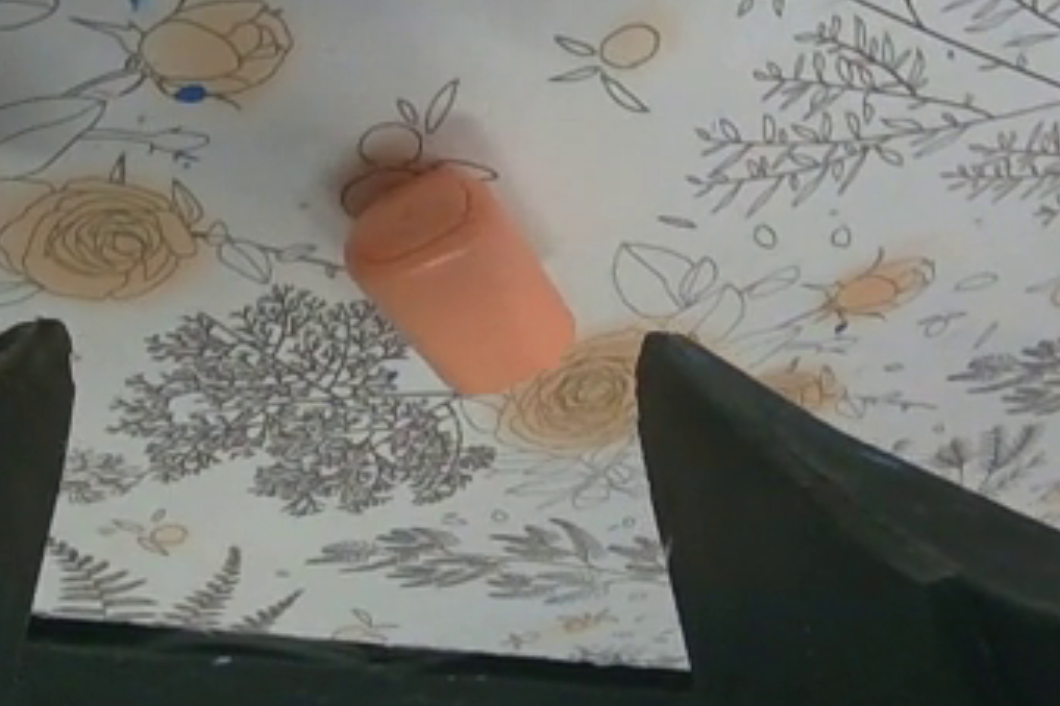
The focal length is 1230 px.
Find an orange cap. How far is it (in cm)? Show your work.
Position in the image: (454, 282)
Endpoints: (400, 327), (523, 241)
Apparent size = sqrt((523 - 400)^2 + (327 - 241)^2) = 150 px
Real size: about 2.2 cm
Distance = focal length * real size / apparent size = 1230 * 2.2 / 150 = 18.0 cm
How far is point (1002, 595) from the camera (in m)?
0.068
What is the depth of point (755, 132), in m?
0.190
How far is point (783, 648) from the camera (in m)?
0.097
